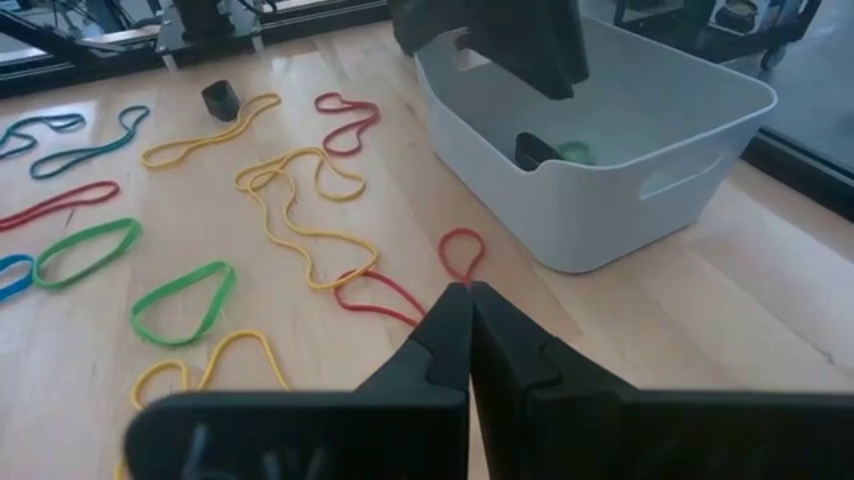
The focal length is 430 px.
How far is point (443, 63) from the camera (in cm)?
33.0
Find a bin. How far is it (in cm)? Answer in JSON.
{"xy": [602, 134], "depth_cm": 34.6}
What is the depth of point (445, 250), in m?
0.28
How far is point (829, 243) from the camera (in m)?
0.26
